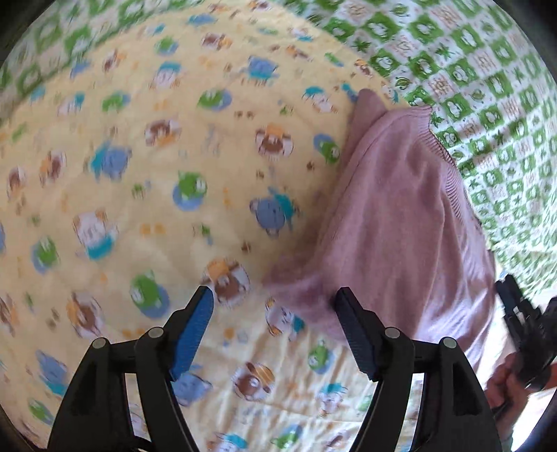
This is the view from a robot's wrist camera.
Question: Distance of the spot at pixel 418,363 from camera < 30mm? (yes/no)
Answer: no

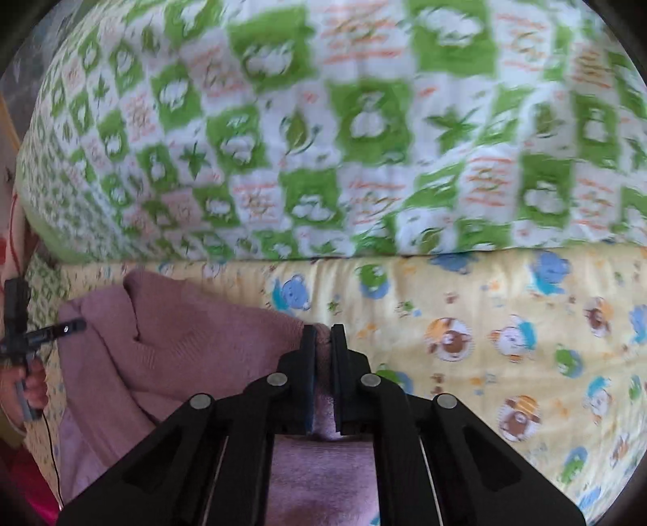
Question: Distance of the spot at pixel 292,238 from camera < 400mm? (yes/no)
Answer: yes

